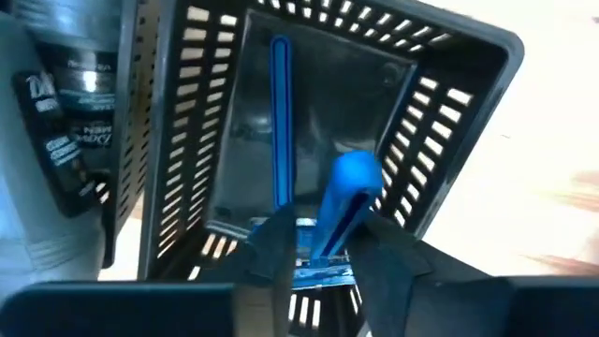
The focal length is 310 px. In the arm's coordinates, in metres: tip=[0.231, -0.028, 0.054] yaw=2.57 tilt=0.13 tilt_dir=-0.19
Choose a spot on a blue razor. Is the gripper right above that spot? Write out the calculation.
Blue razor: at (342, 202)
Spot straight below the gripper: (331, 156)
Offset right in the picture ~ 0.003 m
Offset up in the picture ~ 0.022 m, after correcting for the viewing angle (in raw pixels, the point is below the landing spot)
Picture right, in the arm's axes = (cos(yaw), sin(yaw)) = (cos(2.57), sin(2.57)) = (-0.841, 0.541)
Picture up, in the arm's axes = (-sin(yaw), cos(yaw)) = (-0.541, -0.841)
Move = offset right * picture right + offset up * picture up = 0.003 * (-0.841, 0.541) + 0.022 * (-0.541, -0.841) = (-0.014, -0.017) m
Target = tip + move = (0.231, -0.028) + (-0.014, -0.017) = (0.217, -0.045) m
Length of the move = sqrt((-0.014)**2 + (-0.017)**2) = 0.022 m
Lined up (within 0.02 m)? 0.022 >= 0.02, so no
